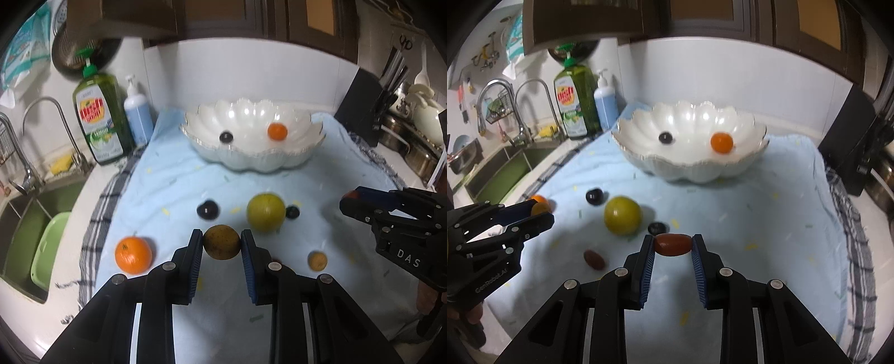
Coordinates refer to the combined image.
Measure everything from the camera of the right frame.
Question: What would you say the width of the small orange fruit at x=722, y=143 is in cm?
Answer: 4.5cm.

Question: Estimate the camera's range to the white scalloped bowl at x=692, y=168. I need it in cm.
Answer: 20.3cm.

